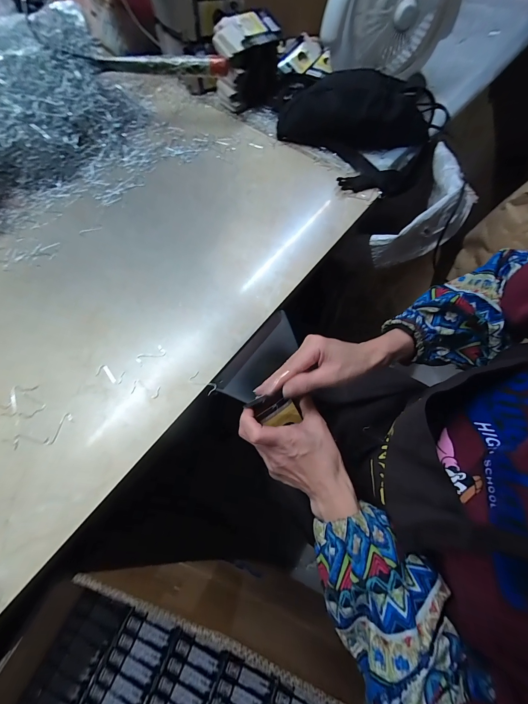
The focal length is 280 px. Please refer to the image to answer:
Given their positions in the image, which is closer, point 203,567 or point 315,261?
point 315,261

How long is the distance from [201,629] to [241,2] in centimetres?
94.7

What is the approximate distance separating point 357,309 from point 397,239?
0.246 metres

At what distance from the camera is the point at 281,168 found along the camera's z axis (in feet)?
1.612

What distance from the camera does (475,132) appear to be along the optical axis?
1028 millimetres

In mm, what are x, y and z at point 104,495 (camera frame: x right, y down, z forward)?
(-173, 153, 314)

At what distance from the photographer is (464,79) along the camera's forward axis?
1.985ft

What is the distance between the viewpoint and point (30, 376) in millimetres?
355

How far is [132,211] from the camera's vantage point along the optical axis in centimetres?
45.9

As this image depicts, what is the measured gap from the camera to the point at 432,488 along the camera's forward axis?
23.6cm

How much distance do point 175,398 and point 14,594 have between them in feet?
0.754

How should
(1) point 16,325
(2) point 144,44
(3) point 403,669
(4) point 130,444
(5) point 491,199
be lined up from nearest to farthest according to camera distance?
(3) point 403,669 < (4) point 130,444 < (1) point 16,325 < (2) point 144,44 < (5) point 491,199

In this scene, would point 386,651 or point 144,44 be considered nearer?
point 386,651

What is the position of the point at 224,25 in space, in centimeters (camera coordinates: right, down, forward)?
(-6.8, -57.8, 46.6)

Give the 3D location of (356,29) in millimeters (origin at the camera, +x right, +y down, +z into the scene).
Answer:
(171, -595, 483)

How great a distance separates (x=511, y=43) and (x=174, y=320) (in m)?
1.105

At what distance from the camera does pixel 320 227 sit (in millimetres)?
452

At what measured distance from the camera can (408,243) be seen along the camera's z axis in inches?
19.99

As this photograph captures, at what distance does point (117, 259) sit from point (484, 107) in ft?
4.441

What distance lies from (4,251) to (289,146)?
1.672ft

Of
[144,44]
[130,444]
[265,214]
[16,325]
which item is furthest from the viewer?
[144,44]

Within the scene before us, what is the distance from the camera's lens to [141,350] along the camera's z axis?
37.2 cm

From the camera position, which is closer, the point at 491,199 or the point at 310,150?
the point at 310,150
